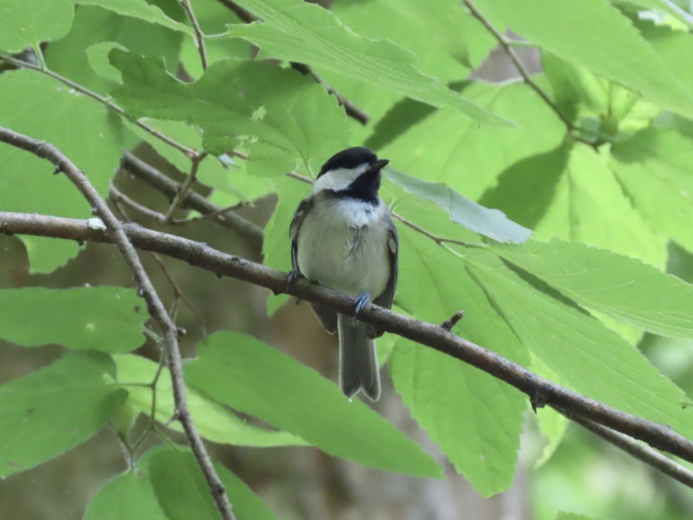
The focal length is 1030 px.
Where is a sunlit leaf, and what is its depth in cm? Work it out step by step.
Pixel: (301, 403)
Opposite edges: (200, 351), (439, 474)
Size in pixels = √((439 − 200)² + (474 − 351)²) = 269 px
Actual size ≈ 10.9 cm
Distance = focal length × actual size / size in pixels = 1030 × 10.9 / 269 = 41.7 cm
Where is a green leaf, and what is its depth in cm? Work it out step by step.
Pixel: (457, 378)
Opposite edges: (423, 219), (494, 492)
Size in pixels = √((494 − 423)² + (492 − 219)²) = 282 px
Actual size ≈ 11.6 cm
Distance = focal length × actual size / size in pixels = 1030 × 11.6 / 282 = 42.4 cm
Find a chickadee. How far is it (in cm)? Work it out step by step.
Pixel: (349, 255)
Opposite edges: (341, 151), (370, 398)
Size in pixels = √((370 − 341)² + (398 − 151)²) = 249 px
Actual size ≈ 13.2 cm
Distance = focal length × actual size / size in pixels = 1030 × 13.2 / 249 = 54.6 cm
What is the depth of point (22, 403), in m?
0.388
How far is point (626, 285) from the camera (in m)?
0.371
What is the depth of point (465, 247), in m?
0.411
